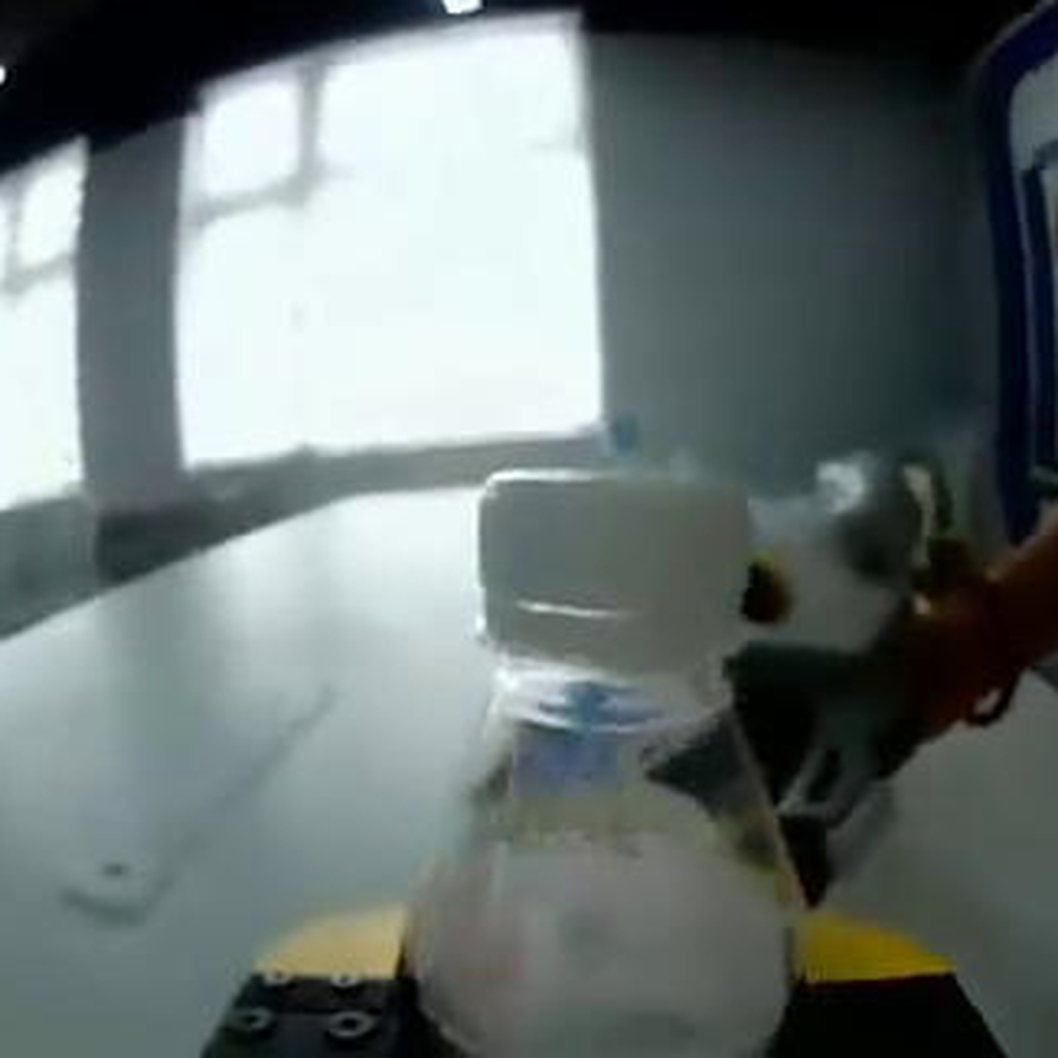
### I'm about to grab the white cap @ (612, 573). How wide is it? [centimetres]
2.0

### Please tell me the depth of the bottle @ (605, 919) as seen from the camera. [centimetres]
7.4

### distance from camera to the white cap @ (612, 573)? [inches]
2.8

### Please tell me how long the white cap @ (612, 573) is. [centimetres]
2.9

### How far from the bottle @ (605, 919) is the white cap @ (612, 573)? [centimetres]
3.9

